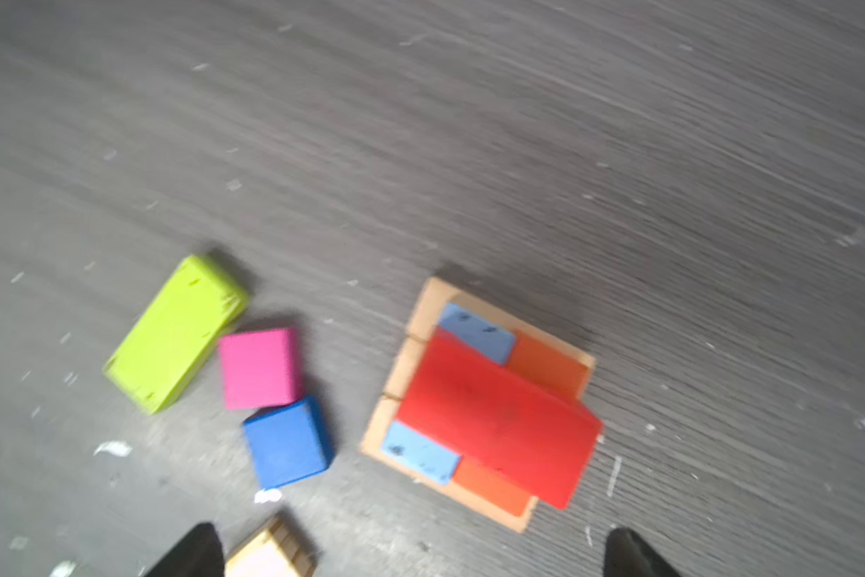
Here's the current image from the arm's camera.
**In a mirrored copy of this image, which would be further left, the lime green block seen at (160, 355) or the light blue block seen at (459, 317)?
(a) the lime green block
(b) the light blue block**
(b)

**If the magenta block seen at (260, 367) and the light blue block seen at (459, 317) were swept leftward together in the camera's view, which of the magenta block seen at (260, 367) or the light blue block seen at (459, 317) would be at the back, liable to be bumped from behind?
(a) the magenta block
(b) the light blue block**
(b)

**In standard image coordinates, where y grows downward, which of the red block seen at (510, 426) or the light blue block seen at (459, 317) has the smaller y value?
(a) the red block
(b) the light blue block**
(b)

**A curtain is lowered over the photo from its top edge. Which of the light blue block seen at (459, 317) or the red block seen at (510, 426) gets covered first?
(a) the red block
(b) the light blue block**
(b)

